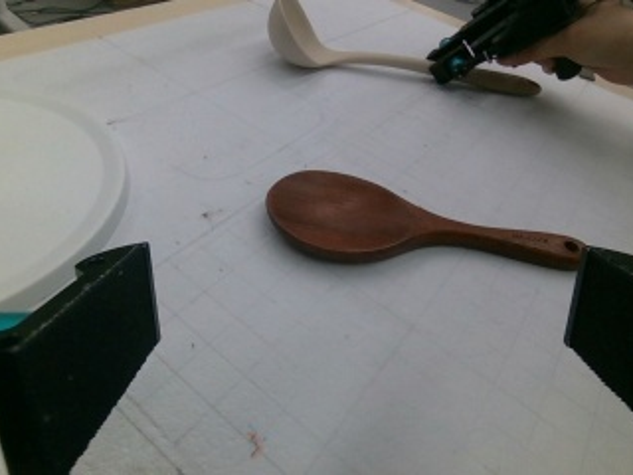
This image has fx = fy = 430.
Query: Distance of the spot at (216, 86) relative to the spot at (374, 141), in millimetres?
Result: 146mm
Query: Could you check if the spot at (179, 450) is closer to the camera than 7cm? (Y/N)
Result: N
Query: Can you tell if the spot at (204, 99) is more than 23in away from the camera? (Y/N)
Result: N
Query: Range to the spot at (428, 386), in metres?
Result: 0.208m
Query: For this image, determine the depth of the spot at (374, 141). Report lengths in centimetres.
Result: 35.2cm
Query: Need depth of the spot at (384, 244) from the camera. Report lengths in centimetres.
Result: 25.1cm
